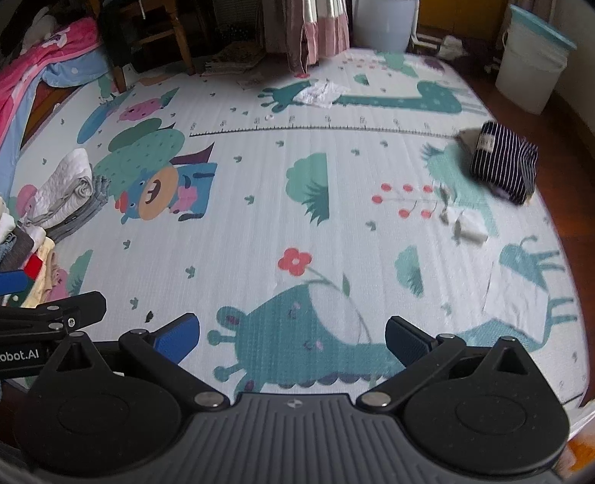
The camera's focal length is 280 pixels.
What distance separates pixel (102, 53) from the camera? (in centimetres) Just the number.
81.0

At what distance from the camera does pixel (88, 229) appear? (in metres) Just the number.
0.583

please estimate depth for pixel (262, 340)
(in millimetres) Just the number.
439

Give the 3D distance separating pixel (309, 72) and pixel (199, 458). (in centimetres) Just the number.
111.5

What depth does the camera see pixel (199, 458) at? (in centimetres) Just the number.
3.7

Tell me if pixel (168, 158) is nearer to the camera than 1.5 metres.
yep

